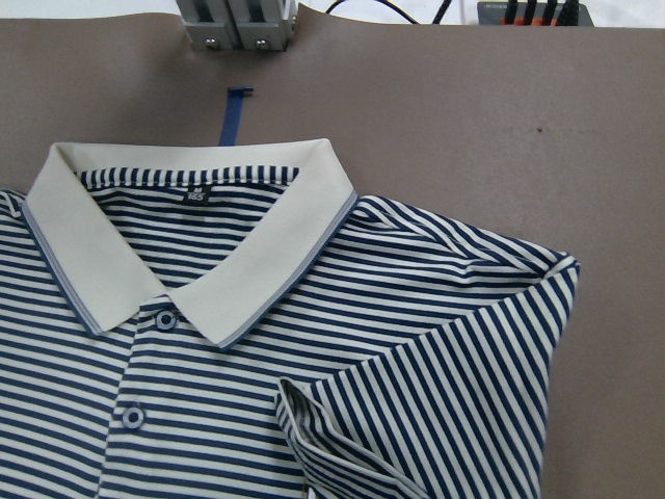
the spot at (419, 430) or the spot at (54, 151) farther away:
the spot at (54, 151)
estimated depth of the spot at (614, 181):
10.6 inches
the spot at (6, 416) depth estimate:
9.6 inches
